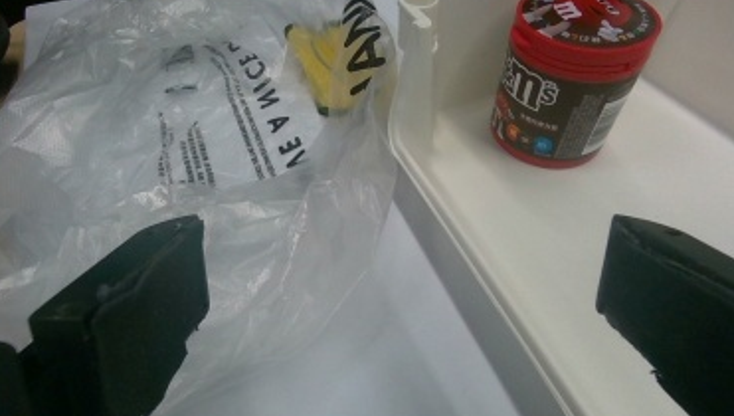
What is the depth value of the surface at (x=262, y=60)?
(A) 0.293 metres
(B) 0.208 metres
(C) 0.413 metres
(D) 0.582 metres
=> A
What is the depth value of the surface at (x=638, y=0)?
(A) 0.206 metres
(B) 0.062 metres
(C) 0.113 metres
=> A
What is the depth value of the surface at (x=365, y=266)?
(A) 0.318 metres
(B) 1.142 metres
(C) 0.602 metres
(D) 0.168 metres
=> D
